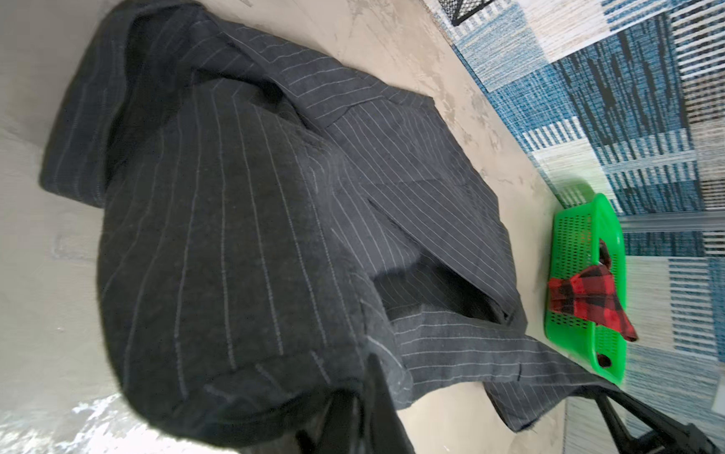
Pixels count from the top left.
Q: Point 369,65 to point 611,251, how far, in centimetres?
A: approx. 83.8 centimetres
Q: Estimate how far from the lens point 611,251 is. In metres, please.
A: approx. 0.775 metres
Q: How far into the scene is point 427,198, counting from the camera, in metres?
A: approx. 0.372 metres
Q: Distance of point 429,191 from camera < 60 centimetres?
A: yes
